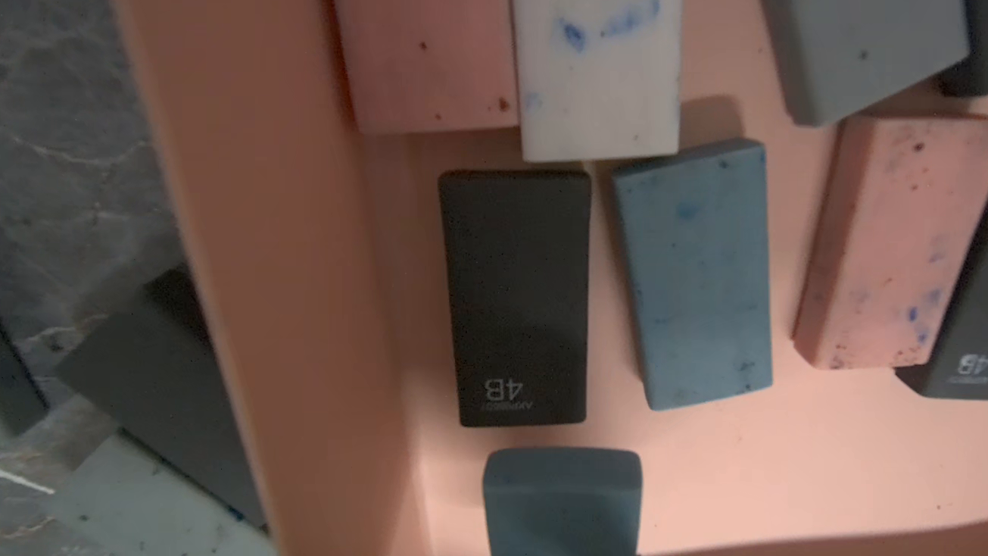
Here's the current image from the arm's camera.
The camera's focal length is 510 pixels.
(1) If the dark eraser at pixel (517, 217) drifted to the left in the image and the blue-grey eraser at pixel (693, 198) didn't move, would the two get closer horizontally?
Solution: no
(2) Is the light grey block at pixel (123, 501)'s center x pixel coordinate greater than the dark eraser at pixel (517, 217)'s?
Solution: no
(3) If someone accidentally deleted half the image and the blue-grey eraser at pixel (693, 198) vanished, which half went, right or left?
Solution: right
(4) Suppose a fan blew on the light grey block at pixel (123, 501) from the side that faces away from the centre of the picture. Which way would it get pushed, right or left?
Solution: right
